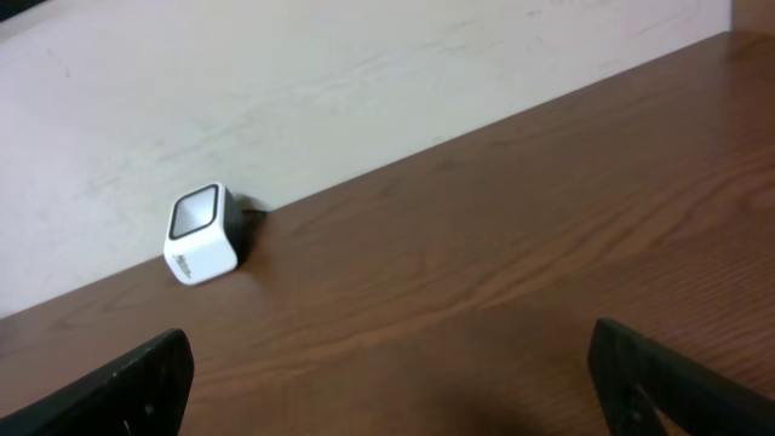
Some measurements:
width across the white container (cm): 11.3
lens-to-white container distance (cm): 49.6
